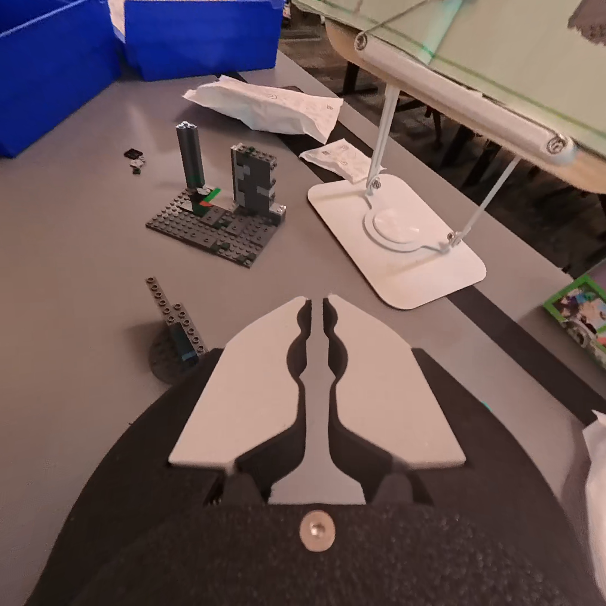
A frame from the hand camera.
**Question:** how far the spot at (301, 31) from the spot at (163, 125)
Use centimetres. Digits only.
**Answer:** 348.6

**Question:** So how far away from us is the spot at (288, 161) in this picture? Use centimetres. Digits only.
**Answer:** 46.8

**Question:** What's the range from the camera to the spot at (104, 231)? Use centimetres. Digits only.
**Answer:** 34.4

**Question:** ok so the spot at (301, 31) and the spot at (30, 389), which one is further away from the camera in this shot
**Answer:** spot at (301, 31)

**Question:** Which sits further from the lens, the spot at (282, 33) or the spot at (163, 125)?
**Answer:** spot at (282, 33)

**Question:** What's the distance to the spot at (221, 193) from the camera position? Use centimetres. Digits only.
**Answer:** 39.4

**Question:** Let me check the distance from the spot at (104, 231) to the spot at (288, 161). Use centimetres. Digits only.
**Answer:** 26.6

